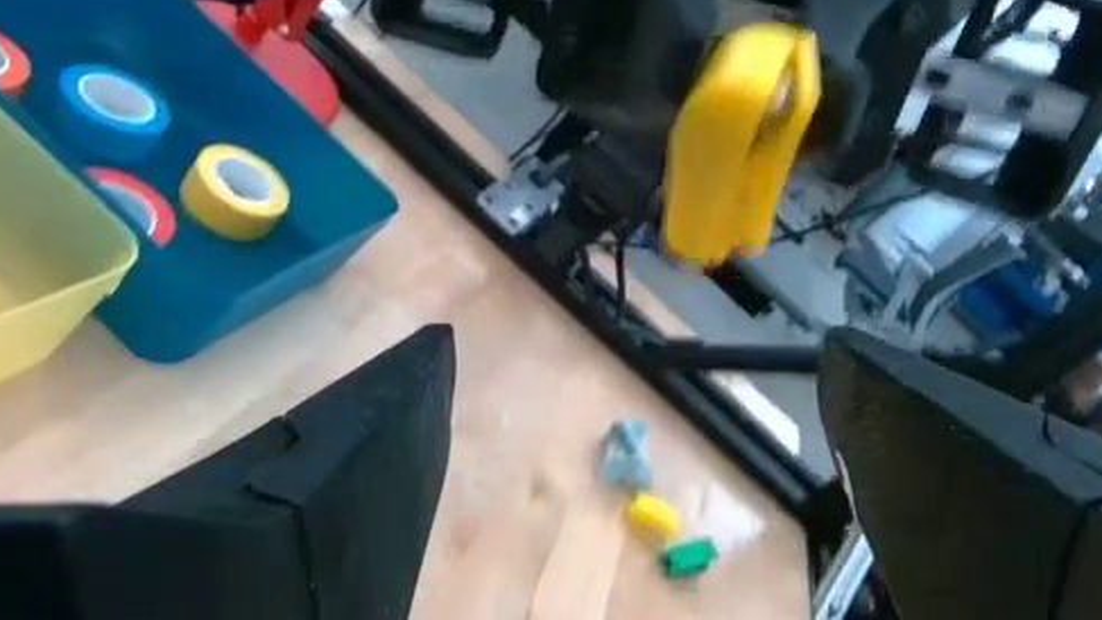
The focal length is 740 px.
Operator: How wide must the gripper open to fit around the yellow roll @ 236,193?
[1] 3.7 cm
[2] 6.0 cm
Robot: [2] 6.0 cm
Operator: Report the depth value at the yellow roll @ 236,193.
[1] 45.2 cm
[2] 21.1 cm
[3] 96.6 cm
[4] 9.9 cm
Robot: [1] 45.2 cm
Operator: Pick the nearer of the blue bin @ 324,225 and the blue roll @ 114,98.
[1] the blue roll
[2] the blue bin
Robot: [1] the blue roll
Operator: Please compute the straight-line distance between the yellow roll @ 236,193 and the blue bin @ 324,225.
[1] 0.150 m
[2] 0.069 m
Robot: [2] 0.069 m
